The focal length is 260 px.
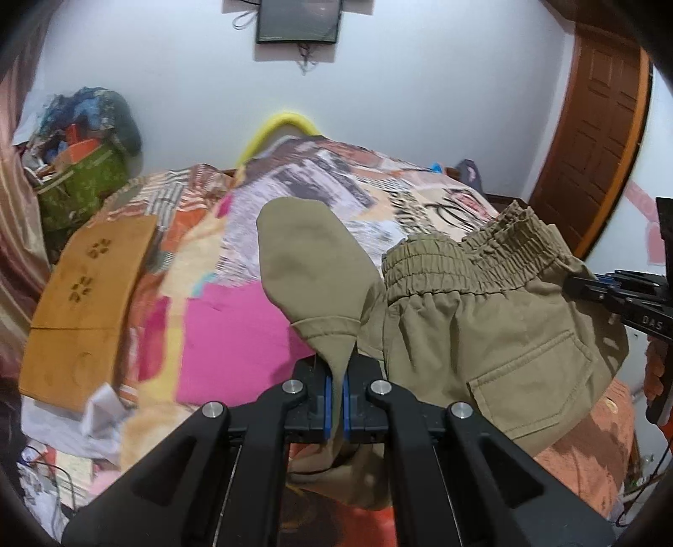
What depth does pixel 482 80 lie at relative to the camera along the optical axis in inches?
45.89

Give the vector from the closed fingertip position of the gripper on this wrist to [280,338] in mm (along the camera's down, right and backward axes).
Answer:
(45, -68, -167)

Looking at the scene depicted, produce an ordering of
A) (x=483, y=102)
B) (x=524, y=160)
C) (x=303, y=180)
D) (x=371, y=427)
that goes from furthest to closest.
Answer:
(x=524, y=160)
(x=483, y=102)
(x=303, y=180)
(x=371, y=427)

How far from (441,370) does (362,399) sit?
94mm

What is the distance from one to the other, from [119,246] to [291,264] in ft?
2.062

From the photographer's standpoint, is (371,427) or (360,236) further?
(360,236)

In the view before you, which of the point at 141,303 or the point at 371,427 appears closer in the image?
the point at 371,427

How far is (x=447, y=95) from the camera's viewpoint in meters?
1.244

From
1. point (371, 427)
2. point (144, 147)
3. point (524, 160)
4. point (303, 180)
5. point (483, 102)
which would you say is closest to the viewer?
point (371, 427)

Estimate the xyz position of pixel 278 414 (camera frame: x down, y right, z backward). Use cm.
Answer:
(4.2, -1.7, -6.6)

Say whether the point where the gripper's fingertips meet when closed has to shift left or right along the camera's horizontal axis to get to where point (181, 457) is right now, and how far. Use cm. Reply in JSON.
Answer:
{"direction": "left", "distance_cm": 4.0}

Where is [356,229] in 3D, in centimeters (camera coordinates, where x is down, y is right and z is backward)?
(-8.5, 3.7, -51.6)

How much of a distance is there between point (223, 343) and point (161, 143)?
4.779 ft

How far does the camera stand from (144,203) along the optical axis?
0.633 m

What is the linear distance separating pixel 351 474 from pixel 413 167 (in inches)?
29.91

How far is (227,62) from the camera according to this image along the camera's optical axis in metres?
0.904

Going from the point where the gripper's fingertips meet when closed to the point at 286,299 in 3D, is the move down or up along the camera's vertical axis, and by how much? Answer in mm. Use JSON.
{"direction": "up", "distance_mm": 23}

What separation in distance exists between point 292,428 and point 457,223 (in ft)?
1.844

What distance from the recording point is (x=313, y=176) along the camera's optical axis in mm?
586

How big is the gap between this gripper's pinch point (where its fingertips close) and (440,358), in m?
0.073

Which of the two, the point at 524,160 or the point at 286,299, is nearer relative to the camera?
the point at 286,299

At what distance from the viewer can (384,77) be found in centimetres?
113.8

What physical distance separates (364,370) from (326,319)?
0.025m

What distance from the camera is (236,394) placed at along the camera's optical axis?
23.7cm

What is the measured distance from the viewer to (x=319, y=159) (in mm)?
620

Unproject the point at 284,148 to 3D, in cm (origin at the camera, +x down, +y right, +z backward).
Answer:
(-35.1, -15.1, -67.0)

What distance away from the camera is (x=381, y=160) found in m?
0.715
